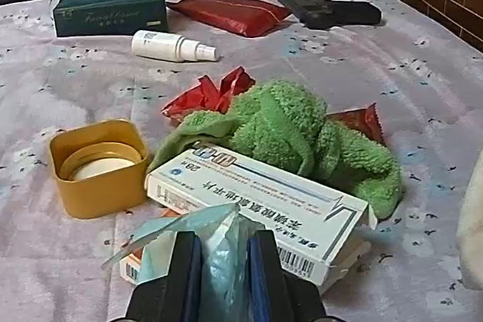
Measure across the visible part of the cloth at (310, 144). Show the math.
Physical size ≈ 14.0 cm
Endpoints: (186, 116), (399, 165)
Apparent size = √((399 - 186)² + (165 - 116)²) = 219 px
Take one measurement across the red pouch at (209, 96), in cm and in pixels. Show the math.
Physical size ≈ 6.8 cm
Endpoints: (175, 124), (243, 70)
Apparent size = √((243 - 175)² + (124 - 70)²) = 87 px
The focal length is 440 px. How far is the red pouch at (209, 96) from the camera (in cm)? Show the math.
Depth = focal length × physical size / apparent size = 440 × 6.8 / 87 = 34.4 cm
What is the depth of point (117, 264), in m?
0.229
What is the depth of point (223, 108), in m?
0.321
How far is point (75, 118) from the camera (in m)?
0.373
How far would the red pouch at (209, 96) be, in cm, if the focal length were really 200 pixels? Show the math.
Depth = focal length × physical size / apparent size = 200 × 6.8 / 87 = 15.6 cm
